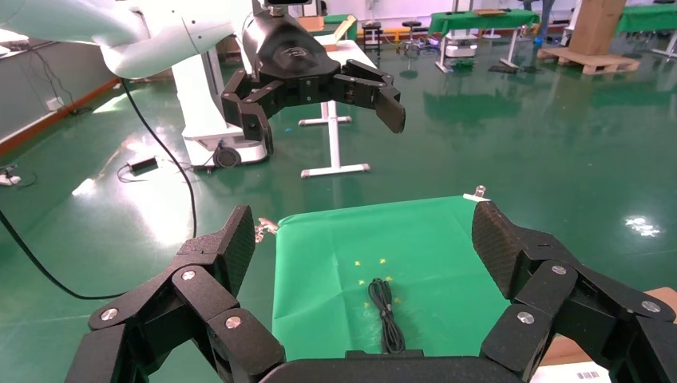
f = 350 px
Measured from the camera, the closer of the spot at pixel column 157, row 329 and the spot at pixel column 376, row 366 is the spot at pixel column 376, row 366.
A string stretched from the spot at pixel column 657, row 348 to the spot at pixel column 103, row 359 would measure 4.8 in.
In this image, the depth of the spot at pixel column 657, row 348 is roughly 3.1 in.
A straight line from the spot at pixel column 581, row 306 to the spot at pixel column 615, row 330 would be 0.4 in long.
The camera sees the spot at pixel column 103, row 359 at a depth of 2.9 in.
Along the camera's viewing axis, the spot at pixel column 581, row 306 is 3.7 in out.
